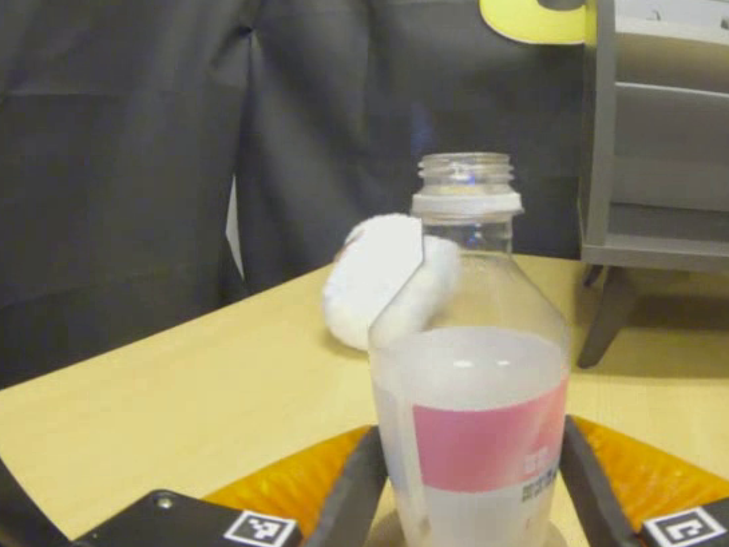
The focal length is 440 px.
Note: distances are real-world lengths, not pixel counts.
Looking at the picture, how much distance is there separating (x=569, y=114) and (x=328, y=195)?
1.862ft

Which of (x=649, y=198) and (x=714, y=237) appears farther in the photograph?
(x=649, y=198)

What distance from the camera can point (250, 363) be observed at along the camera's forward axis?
452 millimetres

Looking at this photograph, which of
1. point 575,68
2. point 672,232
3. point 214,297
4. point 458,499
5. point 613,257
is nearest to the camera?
point 458,499

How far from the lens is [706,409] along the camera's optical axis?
270 millimetres

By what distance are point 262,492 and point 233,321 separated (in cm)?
47.2

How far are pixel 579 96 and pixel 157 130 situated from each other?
89.4 cm

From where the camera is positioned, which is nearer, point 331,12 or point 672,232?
point 672,232

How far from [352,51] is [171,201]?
0.56 m

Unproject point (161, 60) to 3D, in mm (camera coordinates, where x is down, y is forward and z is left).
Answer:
(-495, 770, 490)

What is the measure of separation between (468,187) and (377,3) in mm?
924

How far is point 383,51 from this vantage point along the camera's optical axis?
31.68 inches

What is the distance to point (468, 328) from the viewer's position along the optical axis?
0.358 feet

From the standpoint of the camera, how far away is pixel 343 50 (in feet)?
2.76

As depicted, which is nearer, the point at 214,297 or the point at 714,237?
the point at 714,237

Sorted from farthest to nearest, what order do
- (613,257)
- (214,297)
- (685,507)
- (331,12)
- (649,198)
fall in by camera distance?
(214,297), (331,12), (649,198), (613,257), (685,507)

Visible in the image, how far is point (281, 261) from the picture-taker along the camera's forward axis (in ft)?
3.56

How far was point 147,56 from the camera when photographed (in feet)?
2.43

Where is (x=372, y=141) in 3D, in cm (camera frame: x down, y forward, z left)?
(-32.1, 88.3, -1.0)

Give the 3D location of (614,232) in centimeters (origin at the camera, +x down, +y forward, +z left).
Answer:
(-4.0, 35.0, -23.3)

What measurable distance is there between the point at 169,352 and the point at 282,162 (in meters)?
0.66

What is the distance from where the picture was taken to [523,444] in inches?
4.13

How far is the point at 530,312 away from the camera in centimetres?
11.1
